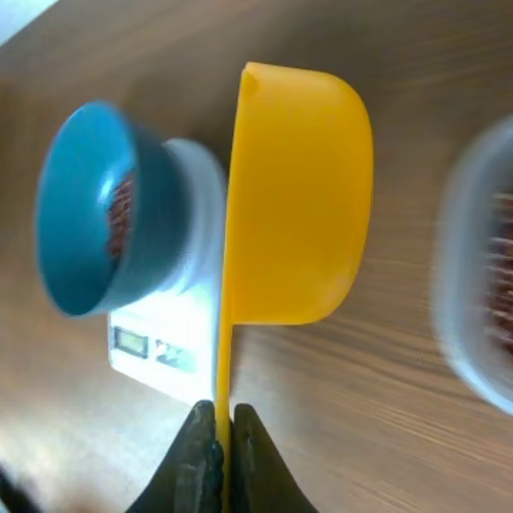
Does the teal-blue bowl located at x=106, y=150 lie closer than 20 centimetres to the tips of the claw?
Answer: No.
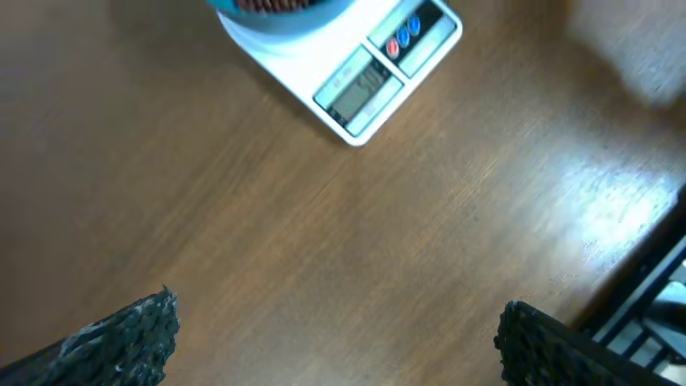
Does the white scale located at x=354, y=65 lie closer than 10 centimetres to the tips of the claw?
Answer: No.
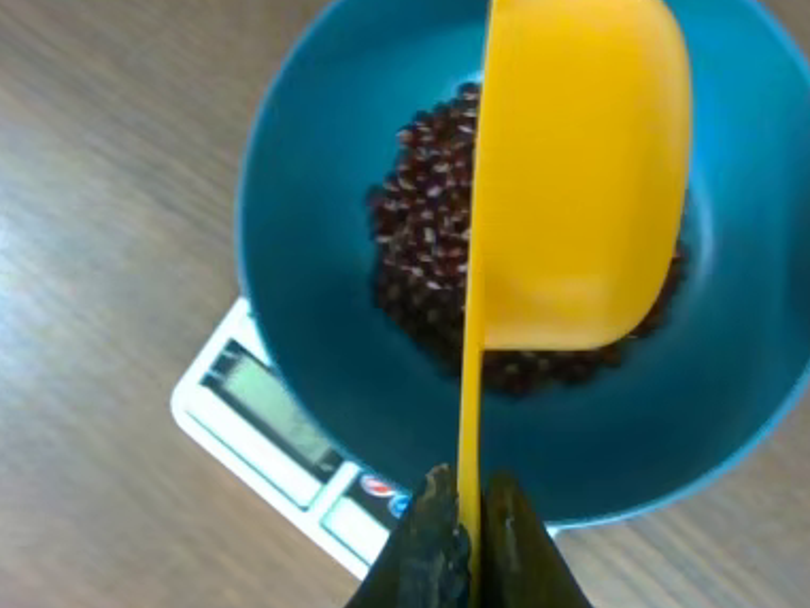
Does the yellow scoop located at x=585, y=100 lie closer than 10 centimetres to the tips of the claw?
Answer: Yes.
